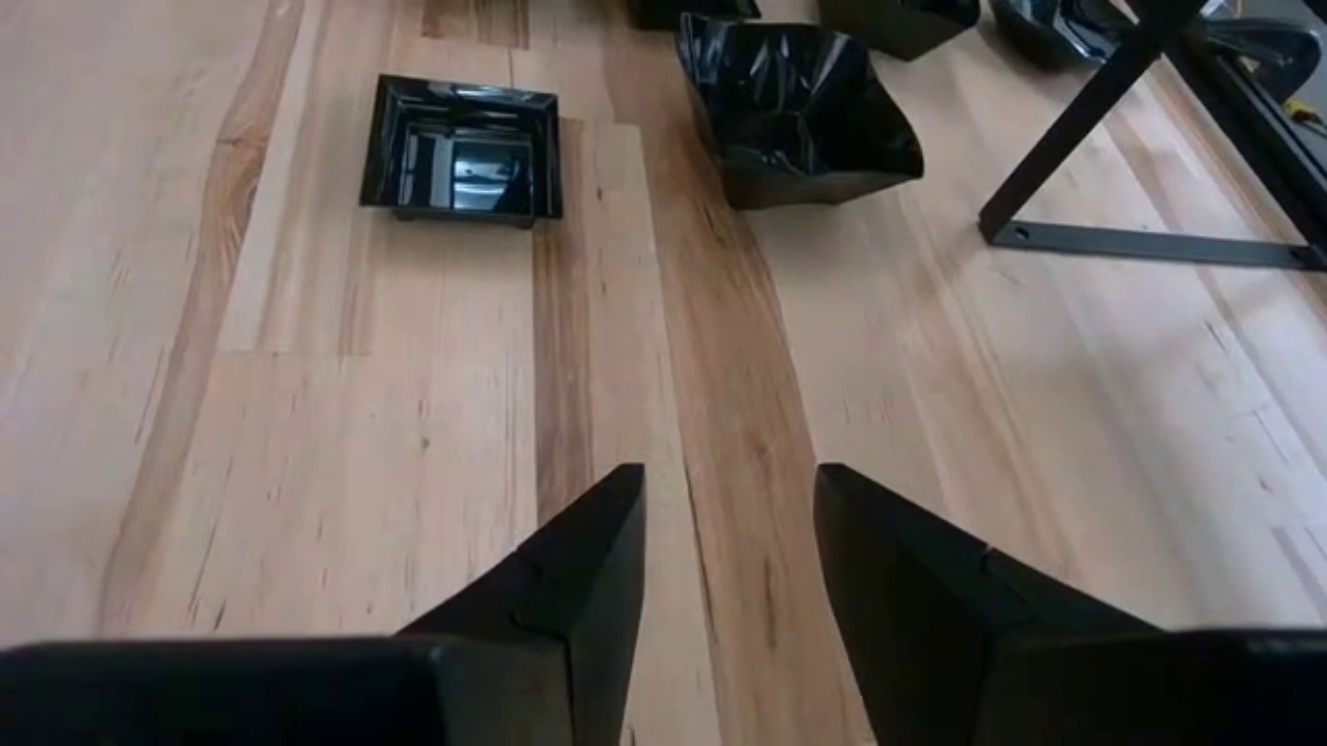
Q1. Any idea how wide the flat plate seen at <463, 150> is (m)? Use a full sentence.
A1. In reality, the flat plate seen at <463, 150> is 0.06 m wide.

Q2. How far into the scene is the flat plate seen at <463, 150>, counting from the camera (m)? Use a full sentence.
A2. The flat plate seen at <463, 150> is at a depth of 0.24 m.

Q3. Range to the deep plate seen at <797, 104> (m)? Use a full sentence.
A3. From where the picture was taken, the deep plate seen at <797, 104> is about 0.29 m away.

